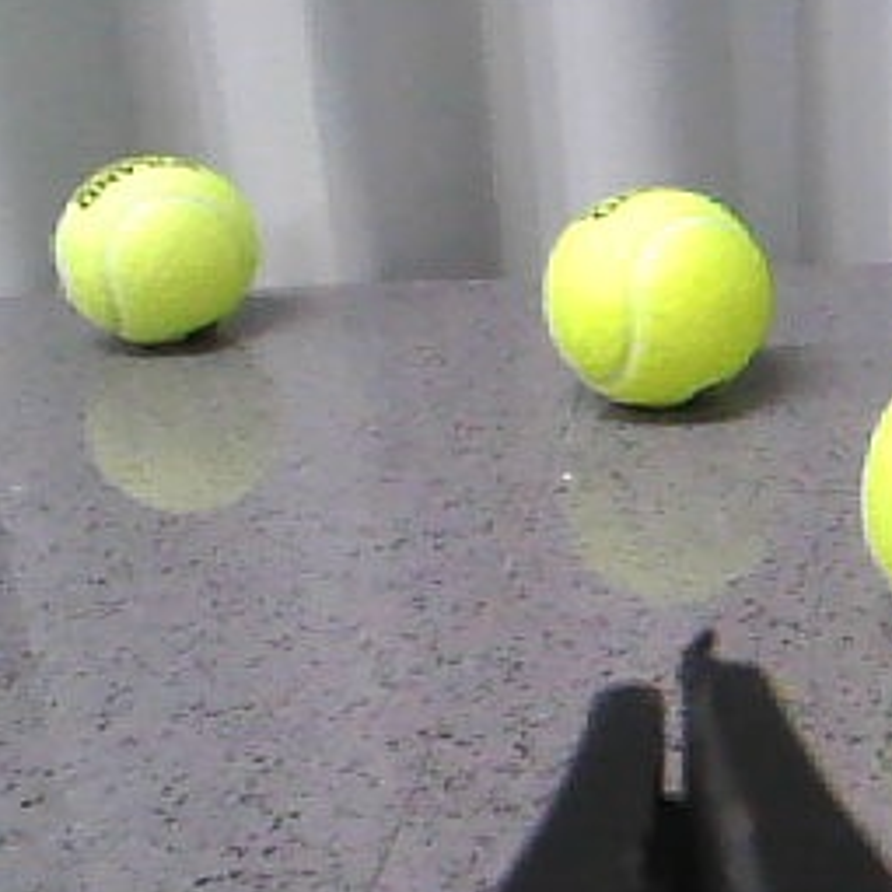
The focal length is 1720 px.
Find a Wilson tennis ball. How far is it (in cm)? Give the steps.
Location: (155, 246)
Edge pixels: (66, 203), (245, 293)
Apparent span = √((245 − 66)² + (293 − 203)²) = 200 px
Physical span ≈ 6.7 cm
Depth = focal length × physical span / apparent span = 1720 × 6.7 / 200 = 57.6 cm
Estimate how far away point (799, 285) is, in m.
0.640
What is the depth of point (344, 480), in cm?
48.5
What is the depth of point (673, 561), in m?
0.421
